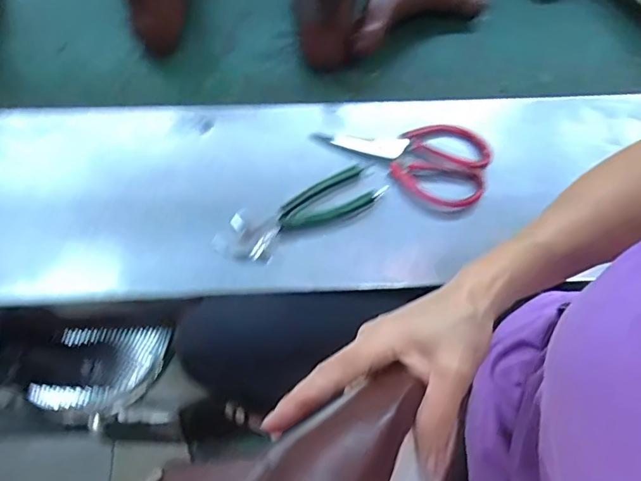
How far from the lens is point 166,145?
56.3 cm

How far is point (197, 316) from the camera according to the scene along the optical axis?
0.514 meters

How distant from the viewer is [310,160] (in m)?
0.569

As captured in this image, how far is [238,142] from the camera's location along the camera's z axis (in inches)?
22.42

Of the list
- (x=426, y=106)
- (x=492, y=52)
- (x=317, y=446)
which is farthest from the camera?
(x=492, y=52)

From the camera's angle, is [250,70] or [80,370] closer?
[250,70]

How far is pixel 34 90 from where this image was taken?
0.619m

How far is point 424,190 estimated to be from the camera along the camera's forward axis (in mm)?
549

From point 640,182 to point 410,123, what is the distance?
0.945ft

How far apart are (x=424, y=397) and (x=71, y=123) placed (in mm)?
508

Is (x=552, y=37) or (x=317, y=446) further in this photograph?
(x=552, y=37)

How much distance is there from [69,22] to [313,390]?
614 millimetres

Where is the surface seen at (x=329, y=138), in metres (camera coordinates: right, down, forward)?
(0.011, -0.121, 0.577)

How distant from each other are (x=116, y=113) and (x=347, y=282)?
33.8 centimetres

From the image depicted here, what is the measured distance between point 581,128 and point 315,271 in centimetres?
35.9

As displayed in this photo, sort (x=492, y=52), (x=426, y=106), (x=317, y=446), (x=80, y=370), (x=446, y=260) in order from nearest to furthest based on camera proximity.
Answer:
(x=317, y=446)
(x=446, y=260)
(x=426, y=106)
(x=492, y=52)
(x=80, y=370)

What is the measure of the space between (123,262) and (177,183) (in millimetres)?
105

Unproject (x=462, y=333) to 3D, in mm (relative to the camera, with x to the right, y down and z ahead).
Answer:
(87, 57, 298)

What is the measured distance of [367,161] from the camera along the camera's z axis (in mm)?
564

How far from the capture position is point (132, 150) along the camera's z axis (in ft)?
1.832

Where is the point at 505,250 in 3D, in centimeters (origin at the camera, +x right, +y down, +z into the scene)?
(12.7, 0.7, 33.4)

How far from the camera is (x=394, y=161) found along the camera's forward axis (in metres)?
0.564

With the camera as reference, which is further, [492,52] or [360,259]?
[492,52]
